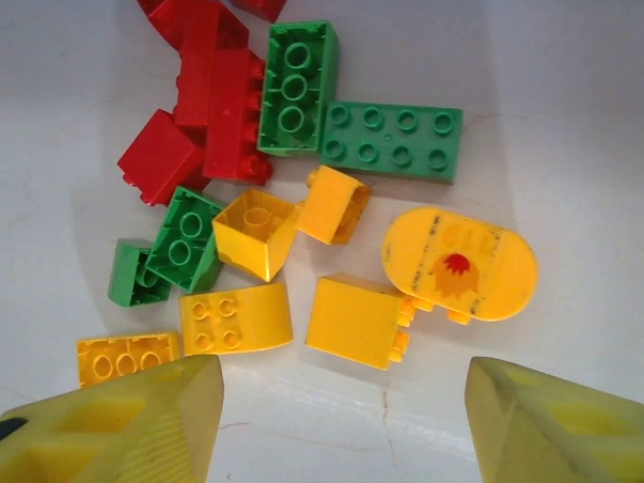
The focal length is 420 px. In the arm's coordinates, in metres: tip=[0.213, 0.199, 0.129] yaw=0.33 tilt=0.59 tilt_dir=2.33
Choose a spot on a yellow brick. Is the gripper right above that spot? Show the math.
Yellow brick: pixel (240, 320)
Going straight down, the gripper lands at: (399, 319)
Gap right in the image ~ -0.081 m
Gap up in the image ~ -0.006 m
Image right, in the arm's axes = (cos(yaw), sin(yaw)) = (cos(0.33), sin(0.33)) = (0.946, 0.324)
Image up, in the arm's axes = (-sin(yaw), cos(yaw)) = (-0.324, 0.946)
Move = gap right * image right + gap up * image up = -0.081 * (0.946, 0.324) + (-0.006) * (-0.324, 0.946) = (-0.075, -0.032) m
Target = tip + move = (0.213, 0.199) + (-0.075, -0.032) = (0.138, 0.167) m
Distance to move = sqrt((-0.075)**2 + (-0.032)**2) = 0.082 m
Lined up (within 0.02 m)? 0.082 >= 0.02, so no
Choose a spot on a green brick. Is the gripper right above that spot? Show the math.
Green brick: pixel (300, 81)
Going straight down, the gripper lands at: (399, 319)
Gap right in the image ~ -0.050 m
Gap up in the image ~ 0.112 m
Image right, in the arm's axes = (cos(yaw), sin(yaw)) = (cos(0.33), sin(0.33)) = (0.946, 0.324)
Image up, in the arm's axes = (-sin(yaw), cos(yaw)) = (-0.324, 0.946)
Move = gap right * image right + gap up * image up = -0.050 * (0.946, 0.324) + 0.112 * (-0.324, 0.946) = (-0.084, 0.090) m
Target = tip + move = (0.213, 0.199) + (-0.084, 0.090) = (0.129, 0.289) m
Distance to move = sqrt((-0.084)**2 + 0.090**2) = 0.123 m
Lined up (within 0.02 m)? 0.123 >= 0.02, so no
